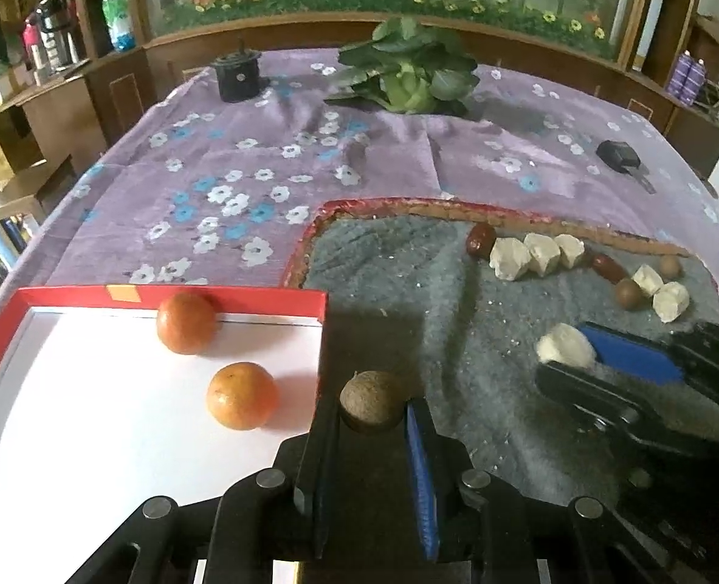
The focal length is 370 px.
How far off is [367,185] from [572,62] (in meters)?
1.311

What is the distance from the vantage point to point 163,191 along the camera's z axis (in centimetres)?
31.6

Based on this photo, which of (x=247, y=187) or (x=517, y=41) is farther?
(x=517, y=41)

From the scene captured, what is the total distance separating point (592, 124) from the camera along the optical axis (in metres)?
0.465

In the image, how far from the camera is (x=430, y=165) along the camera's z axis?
1.091 feet

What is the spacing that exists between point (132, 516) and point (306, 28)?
4.430ft

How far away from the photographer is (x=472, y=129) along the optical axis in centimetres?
37.6

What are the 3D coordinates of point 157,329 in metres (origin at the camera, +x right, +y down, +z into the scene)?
(-0.109, 0.019, 0.181)

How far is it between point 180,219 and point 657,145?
27.54 inches

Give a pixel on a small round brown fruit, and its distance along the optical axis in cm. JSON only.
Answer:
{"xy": [373, 399], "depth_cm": 11.0}

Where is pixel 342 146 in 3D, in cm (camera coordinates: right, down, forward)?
(-1.7, -14.4, 35.1)

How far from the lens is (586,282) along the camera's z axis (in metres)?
0.244

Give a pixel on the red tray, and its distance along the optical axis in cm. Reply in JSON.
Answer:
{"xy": [132, 293], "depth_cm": 20.4}

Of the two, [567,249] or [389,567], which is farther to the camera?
[567,249]

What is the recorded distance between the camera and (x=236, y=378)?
157mm

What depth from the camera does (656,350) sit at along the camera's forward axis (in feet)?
0.408

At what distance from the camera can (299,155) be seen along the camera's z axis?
1.129 feet

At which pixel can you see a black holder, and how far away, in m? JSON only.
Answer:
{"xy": [238, 79], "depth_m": 0.425}

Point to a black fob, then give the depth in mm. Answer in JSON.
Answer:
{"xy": [618, 155], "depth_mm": 362}

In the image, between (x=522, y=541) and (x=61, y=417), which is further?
(x=61, y=417)

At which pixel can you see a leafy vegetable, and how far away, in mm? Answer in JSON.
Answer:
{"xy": [408, 76], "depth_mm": 366}

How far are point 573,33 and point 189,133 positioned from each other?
1.383 meters
